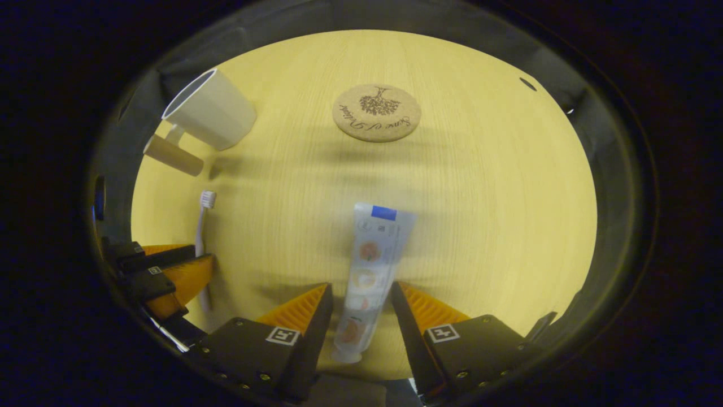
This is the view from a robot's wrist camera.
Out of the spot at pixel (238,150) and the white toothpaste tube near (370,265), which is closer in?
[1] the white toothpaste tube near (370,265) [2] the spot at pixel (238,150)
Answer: 1
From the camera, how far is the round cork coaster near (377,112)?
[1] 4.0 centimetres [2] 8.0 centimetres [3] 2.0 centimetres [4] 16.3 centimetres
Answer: 4
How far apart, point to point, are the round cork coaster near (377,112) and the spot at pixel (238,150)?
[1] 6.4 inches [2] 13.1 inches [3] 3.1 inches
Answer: 1
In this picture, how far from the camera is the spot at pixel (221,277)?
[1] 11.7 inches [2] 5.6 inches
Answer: 2
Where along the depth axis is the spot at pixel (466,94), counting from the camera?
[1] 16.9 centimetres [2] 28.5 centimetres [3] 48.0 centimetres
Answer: 1
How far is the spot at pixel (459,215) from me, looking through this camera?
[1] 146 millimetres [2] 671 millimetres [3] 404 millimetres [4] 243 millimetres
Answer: 1
